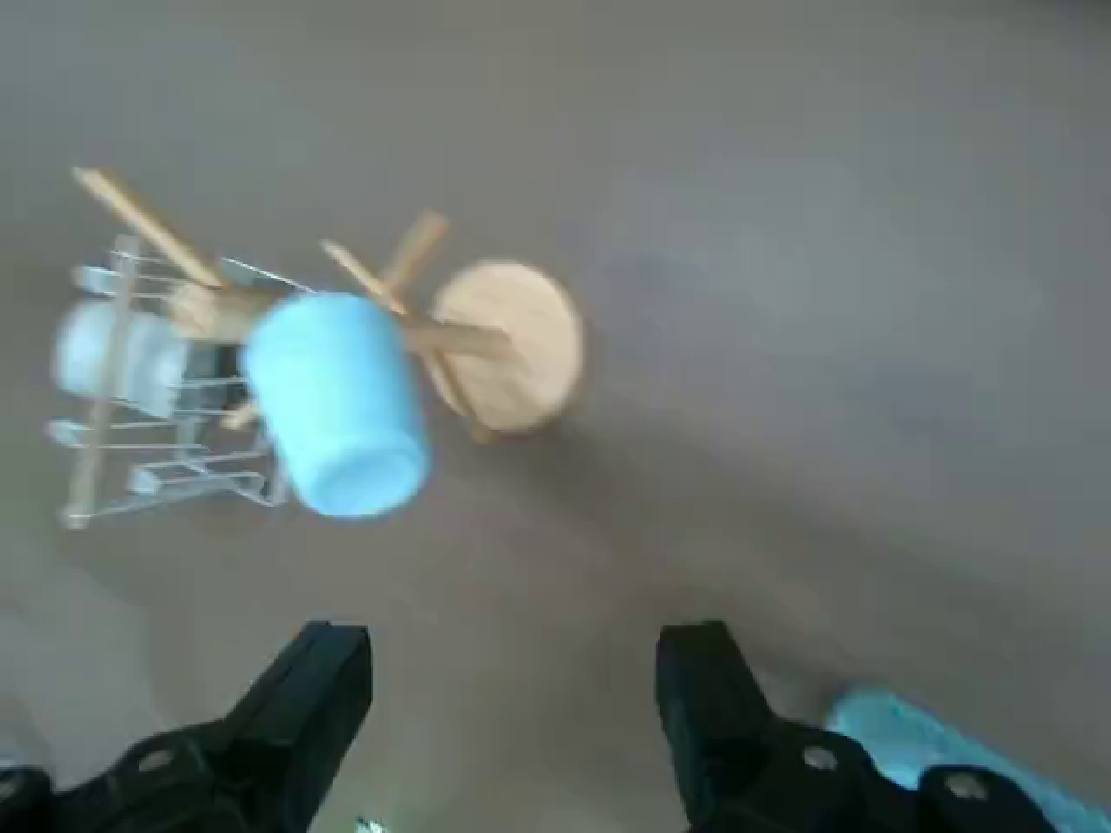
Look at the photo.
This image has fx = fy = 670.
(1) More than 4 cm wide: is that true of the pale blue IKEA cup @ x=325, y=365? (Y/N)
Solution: Y
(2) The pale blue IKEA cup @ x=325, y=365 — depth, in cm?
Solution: 29.2 cm
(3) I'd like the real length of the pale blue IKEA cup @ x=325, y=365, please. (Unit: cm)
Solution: 10.6 cm
